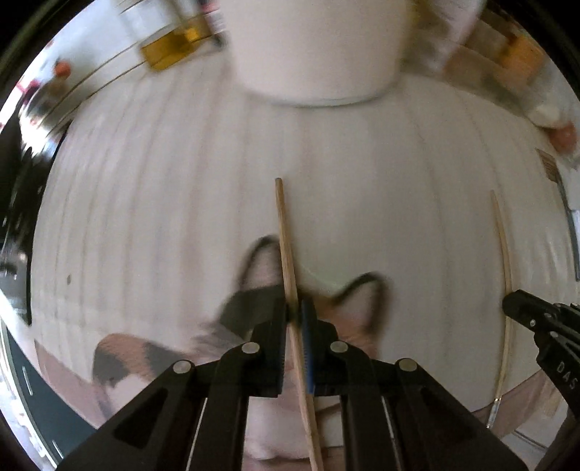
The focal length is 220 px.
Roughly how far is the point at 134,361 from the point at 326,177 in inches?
8.57

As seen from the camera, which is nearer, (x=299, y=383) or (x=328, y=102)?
(x=299, y=383)

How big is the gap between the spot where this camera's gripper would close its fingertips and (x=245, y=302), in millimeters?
32

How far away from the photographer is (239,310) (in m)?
0.142

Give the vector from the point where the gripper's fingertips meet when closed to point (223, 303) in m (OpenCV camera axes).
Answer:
(-0.046, 0.004, 0.013)

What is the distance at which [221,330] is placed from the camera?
0.462ft

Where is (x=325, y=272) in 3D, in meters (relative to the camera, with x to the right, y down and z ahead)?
(0.023, 0.016, 0.143)

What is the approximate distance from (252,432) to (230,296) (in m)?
0.110

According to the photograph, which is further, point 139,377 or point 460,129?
point 460,129

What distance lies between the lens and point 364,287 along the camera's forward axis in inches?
5.48

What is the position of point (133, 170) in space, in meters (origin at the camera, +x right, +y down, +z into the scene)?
(-0.160, -0.077, 0.173)

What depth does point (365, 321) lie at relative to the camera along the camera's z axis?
13.5 cm

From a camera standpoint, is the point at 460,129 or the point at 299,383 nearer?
the point at 299,383

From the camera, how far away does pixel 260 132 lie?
0.544 feet

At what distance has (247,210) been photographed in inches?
6.08

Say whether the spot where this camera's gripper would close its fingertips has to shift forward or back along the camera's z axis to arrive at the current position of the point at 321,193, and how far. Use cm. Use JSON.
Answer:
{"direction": "forward", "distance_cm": 2.2}

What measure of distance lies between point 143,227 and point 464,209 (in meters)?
0.273

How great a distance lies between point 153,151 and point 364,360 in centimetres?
23.7

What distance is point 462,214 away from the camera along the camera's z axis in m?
0.141

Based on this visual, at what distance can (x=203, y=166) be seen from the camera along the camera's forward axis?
164 mm

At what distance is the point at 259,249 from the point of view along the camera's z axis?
0.487 feet

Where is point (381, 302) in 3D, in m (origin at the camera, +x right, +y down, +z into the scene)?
(0.061, 0.037, 0.136)

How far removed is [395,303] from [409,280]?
19 mm

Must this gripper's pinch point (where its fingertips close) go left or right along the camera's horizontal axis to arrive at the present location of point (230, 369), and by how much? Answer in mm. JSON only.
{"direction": "left", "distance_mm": 20}

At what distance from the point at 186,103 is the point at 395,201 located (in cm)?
22.8
